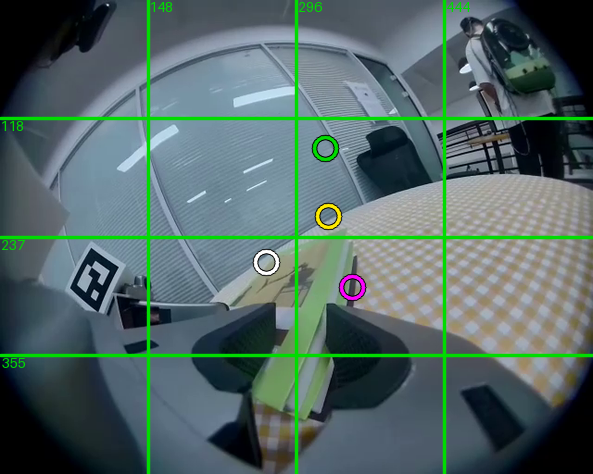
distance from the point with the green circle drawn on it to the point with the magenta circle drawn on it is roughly 0.92 m
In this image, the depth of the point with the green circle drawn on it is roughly 0.82 m.
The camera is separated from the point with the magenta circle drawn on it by 0.19 m.
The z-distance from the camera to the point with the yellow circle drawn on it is 0.85 m.
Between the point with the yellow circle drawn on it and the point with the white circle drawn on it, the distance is 0.50 m.
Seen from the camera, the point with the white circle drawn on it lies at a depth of 0.54 m.
